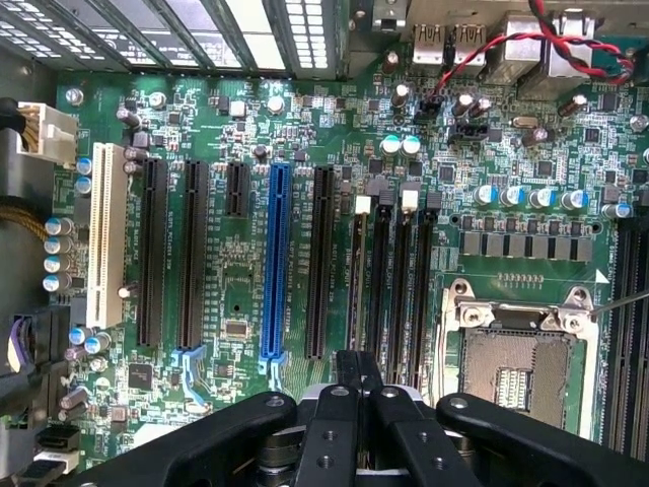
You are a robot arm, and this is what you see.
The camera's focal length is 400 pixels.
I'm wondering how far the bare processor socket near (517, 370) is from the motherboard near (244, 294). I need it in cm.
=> 13.6 cm
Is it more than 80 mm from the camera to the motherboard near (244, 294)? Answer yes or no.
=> yes
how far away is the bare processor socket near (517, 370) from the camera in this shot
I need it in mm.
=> 189 mm
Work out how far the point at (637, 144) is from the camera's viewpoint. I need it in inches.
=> 7.3 in
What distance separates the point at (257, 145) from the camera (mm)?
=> 193 mm
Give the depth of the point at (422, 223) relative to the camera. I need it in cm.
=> 18.5 cm
